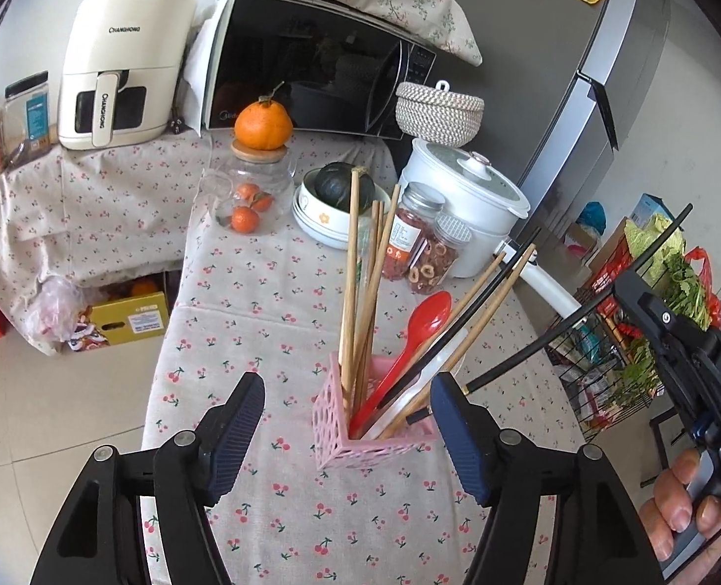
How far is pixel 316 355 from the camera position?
1.112ft

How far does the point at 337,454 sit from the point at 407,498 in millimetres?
115

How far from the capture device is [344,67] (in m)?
0.458

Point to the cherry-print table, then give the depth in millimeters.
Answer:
(240,272), 382 millimeters

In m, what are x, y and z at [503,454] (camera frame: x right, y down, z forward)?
(0.040, 0.044, 0.068)

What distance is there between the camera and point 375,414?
24.2 cm

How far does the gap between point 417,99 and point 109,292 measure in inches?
27.28

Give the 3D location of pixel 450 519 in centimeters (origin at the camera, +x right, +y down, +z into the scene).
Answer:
(9.7, 23.5, 24.0)

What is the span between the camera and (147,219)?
1.490 ft

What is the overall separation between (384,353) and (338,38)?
20.95 inches

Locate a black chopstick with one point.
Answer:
(522, 359)

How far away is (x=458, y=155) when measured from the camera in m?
0.516

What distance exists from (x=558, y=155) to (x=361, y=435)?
2.324ft

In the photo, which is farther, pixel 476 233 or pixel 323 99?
pixel 323 99

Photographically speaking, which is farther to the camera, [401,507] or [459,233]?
[459,233]

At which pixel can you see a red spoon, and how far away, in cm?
[410, 346], 23.5 cm

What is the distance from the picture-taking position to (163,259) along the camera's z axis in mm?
512

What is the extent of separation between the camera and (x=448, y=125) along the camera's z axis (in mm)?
460

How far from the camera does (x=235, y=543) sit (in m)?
0.170

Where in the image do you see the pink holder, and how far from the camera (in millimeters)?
(359, 433), 239 millimeters

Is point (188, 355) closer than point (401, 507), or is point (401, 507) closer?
point (401, 507)
